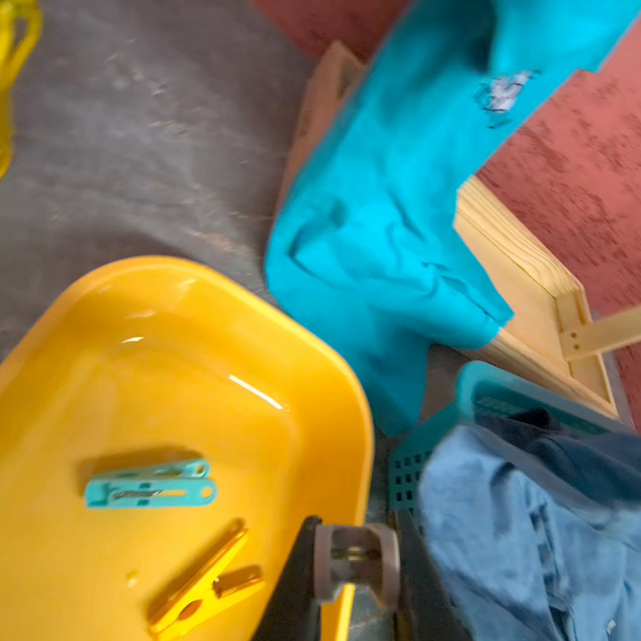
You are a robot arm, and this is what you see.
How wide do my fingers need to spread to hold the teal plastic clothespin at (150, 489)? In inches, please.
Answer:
About 0.8 inches
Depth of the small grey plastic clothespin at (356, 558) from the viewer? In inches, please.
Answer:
About 3.0 inches
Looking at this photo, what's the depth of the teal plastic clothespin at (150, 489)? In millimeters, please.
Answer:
About 175 millimeters
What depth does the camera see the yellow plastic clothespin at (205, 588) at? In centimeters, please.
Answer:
About 18.0 centimeters
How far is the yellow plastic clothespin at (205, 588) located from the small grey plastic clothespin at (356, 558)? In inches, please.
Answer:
About 5.9 inches
